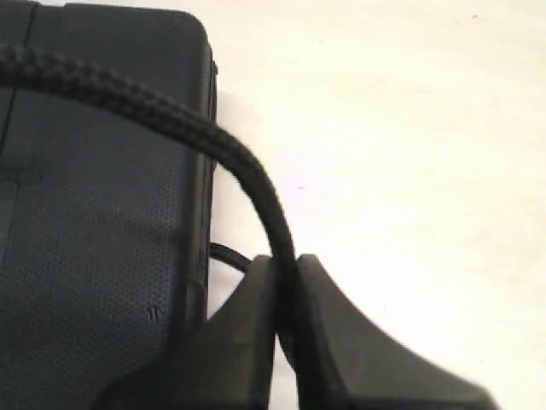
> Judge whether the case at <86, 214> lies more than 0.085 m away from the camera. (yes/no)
Yes.
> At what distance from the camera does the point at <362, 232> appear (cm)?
Approximately 23.3 cm.
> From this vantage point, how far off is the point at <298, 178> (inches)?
Approximately 9.6 in.
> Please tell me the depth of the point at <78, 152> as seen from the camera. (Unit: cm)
Approximately 17.0 cm.
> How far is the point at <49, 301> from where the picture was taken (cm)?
Approximately 14.9 cm.
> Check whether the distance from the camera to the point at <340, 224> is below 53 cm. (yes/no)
Yes.
